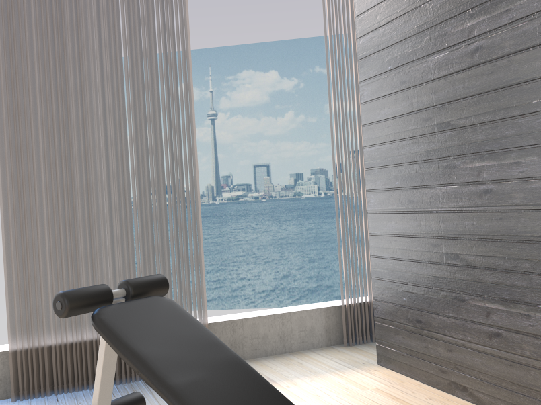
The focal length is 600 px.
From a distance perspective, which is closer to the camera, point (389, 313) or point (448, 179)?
point (448, 179)

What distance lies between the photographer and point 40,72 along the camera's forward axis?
3.22 metres

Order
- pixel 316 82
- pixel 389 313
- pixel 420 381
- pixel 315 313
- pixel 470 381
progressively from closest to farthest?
pixel 470 381, pixel 420 381, pixel 389 313, pixel 315 313, pixel 316 82

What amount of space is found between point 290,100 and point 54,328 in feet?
99.4

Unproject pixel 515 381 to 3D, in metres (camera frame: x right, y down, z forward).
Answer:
(1.02, 0.75, 2.54)

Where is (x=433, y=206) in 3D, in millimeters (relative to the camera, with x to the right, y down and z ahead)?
(795, 20, 2952)

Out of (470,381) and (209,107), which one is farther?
(209,107)

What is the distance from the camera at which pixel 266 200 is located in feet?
108

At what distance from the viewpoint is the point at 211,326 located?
12.0ft

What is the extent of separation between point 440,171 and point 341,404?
121cm

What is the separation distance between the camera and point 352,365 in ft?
11.5

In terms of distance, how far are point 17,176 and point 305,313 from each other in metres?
1.97

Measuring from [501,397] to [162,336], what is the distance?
1.61 meters

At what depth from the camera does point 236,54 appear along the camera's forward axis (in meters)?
33.1

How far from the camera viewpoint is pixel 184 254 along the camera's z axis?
3521 mm

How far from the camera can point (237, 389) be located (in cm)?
172

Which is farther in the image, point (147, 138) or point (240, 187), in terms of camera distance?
point (240, 187)

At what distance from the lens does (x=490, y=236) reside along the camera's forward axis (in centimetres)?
262

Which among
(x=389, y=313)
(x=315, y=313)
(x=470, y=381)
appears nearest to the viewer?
(x=470, y=381)

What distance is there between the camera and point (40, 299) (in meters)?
3.21

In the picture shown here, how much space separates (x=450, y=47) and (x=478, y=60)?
0.20 metres

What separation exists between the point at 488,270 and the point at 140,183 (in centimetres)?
191

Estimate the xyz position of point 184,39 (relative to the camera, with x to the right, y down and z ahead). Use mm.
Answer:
(-523, -983, 3579)
